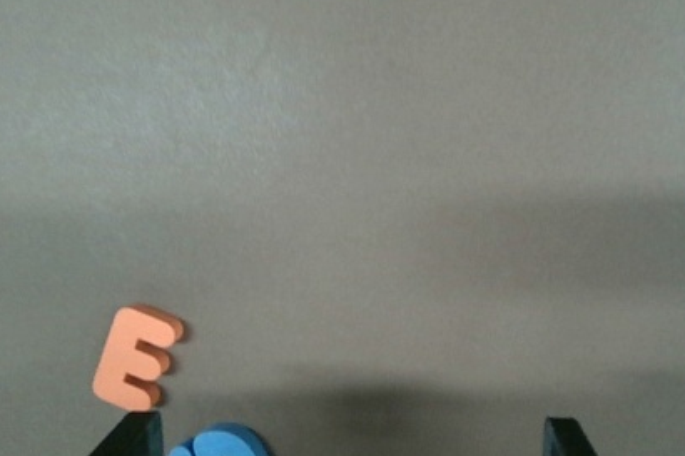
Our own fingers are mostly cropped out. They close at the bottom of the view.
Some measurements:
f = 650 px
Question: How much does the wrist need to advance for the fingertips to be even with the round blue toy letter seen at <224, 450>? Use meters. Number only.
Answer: 0.037

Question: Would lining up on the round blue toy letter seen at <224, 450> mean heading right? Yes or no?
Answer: No

